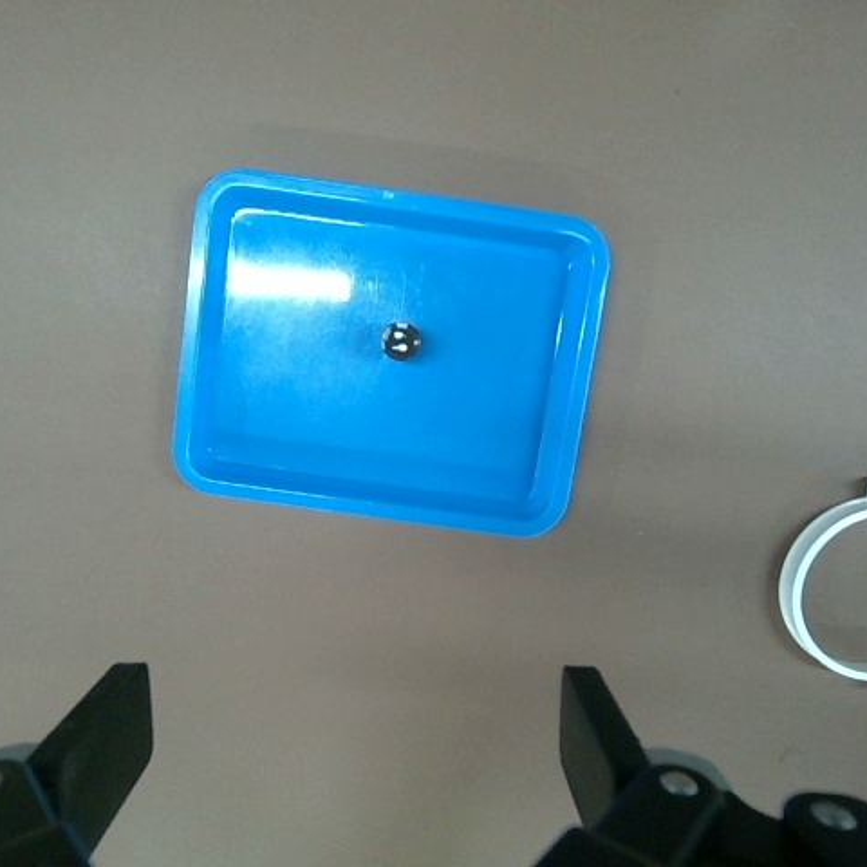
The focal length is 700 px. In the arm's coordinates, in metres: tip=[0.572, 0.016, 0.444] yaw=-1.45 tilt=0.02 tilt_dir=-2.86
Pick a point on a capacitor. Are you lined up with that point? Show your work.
Capacitor: pixel (405, 340)
Where the gripper would land: (386, 457)
Gap right in the image ≈ 0.018 m
Gap up in the image ≈ 0.100 m
Image right, in the arm's axes = (cos(yaw), sin(yaw)) = (cos(-1.45), sin(-1.45)) = (0.121, -0.993)
Image up, in the arm's axes = (-sin(yaw), cos(yaw)) = (0.993, 0.121)
Move = gap right × image right + gap up × image up = 0.018 × (0.121, -0.993) + 0.100 × (0.993, 0.121) = (0.101, -0.006) m
New position = tip + move = (0.572, 0.016) + (0.101, -0.006) = (0.673, 0.010) m
Length of the move = √(0.101² + (-0.006)²) = 0.101 m
Lined up (within 0.02 m)? 0.101 ≥ 0.02, so no
